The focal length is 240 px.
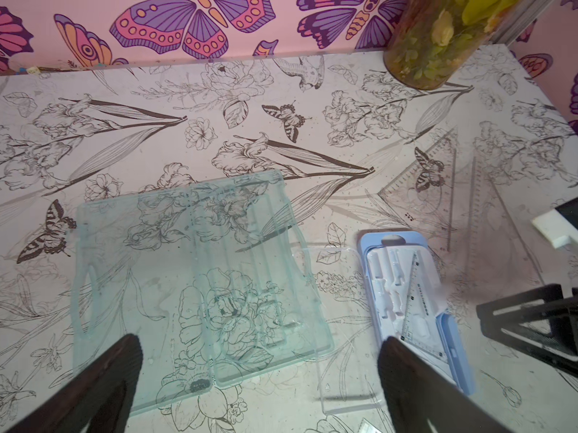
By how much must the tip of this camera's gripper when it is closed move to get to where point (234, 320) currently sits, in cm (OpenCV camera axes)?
(-6.1, 7.9, 21.9)

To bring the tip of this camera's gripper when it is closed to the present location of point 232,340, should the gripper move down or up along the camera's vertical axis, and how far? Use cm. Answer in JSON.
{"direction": "down", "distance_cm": 9.9}

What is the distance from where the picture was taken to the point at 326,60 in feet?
1.759

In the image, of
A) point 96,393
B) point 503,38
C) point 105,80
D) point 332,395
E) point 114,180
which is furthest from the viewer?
point 503,38

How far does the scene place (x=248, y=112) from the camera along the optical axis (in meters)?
0.447

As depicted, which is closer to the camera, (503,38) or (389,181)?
(389,181)

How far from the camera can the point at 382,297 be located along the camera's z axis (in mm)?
356

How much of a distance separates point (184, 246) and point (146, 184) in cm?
11.9

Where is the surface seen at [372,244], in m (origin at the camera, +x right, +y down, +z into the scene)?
(0.123, 0.040, 0.388)

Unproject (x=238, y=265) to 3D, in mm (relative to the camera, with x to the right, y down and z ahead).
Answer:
(-74, 65, 341)

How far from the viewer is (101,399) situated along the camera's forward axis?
67 mm

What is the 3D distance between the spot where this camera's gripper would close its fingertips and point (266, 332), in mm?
241

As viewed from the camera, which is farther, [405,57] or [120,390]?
[405,57]

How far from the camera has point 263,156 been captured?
41.7 cm

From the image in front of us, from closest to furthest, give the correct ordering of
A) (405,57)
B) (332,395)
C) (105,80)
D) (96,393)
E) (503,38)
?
(96,393), (332,395), (105,80), (405,57), (503,38)

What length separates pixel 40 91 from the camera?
385 mm

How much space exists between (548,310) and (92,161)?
577mm

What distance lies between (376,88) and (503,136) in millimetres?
263

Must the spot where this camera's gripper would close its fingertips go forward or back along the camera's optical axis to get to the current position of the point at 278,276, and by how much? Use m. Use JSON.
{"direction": "forward", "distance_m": 0.251}

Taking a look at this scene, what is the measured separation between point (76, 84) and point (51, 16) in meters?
0.101

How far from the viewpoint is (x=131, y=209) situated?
0.341 m

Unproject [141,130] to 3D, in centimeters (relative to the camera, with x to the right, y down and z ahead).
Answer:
(-25.7, -14.1, 39.4)

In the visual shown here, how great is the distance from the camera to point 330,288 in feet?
1.165

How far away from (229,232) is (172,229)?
83 mm

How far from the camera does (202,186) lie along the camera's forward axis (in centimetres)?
37.5

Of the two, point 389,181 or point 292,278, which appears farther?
point 389,181

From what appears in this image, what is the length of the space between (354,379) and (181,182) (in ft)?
1.163
